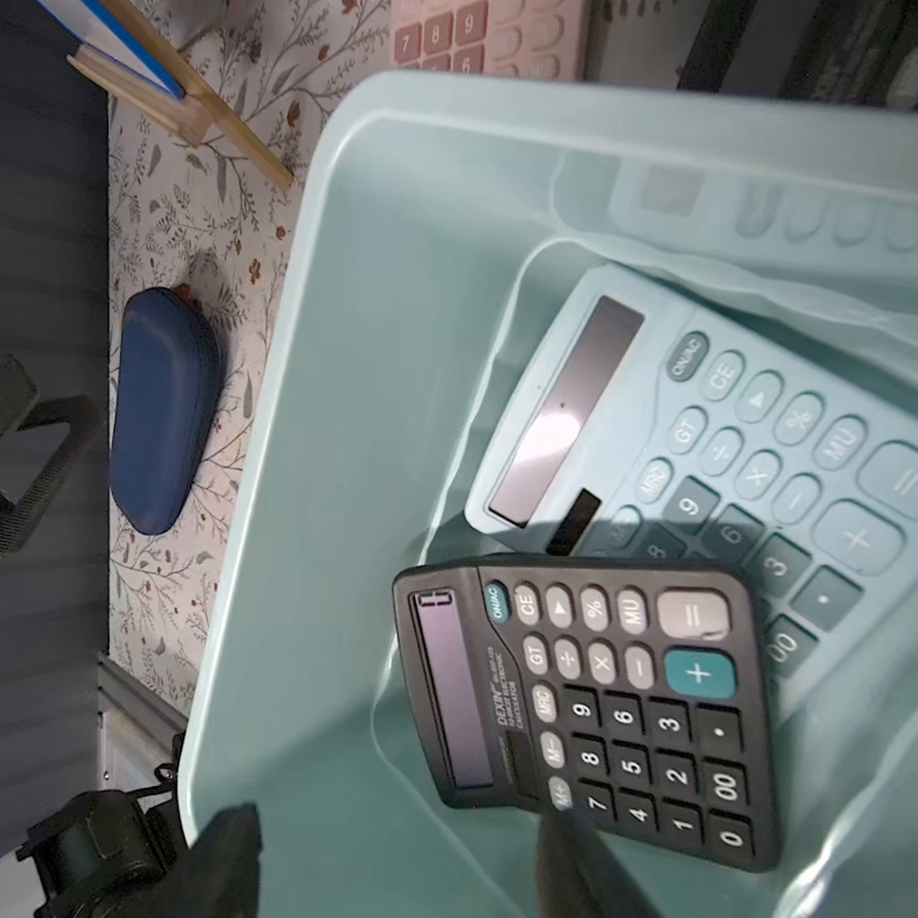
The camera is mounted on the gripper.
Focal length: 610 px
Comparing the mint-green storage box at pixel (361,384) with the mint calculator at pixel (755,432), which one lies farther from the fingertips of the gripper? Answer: mint calculator
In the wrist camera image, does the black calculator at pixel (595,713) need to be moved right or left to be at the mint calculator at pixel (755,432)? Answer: right
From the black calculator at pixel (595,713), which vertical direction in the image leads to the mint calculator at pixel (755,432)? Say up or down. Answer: up
